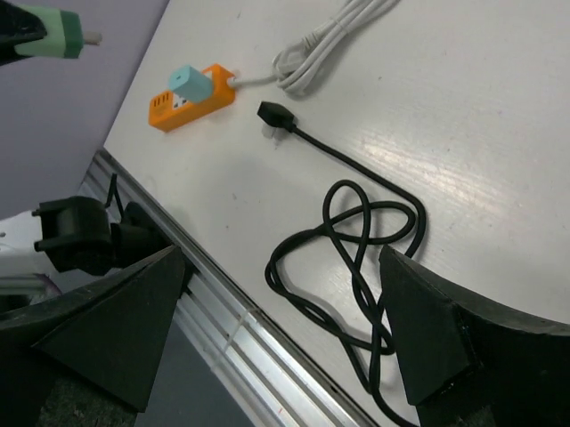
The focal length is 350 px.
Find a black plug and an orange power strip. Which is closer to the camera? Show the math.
Black plug: pixel (272, 113), depth ≈ 39.7 cm
Orange power strip: pixel (171, 111), depth ≈ 52.0 cm
Depths: 39.7 < 52.0
Closer to the camera: black plug
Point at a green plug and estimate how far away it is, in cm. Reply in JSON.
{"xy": [64, 42], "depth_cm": 26.1}
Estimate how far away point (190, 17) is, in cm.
59.7
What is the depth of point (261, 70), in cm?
47.1
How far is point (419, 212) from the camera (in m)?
0.309
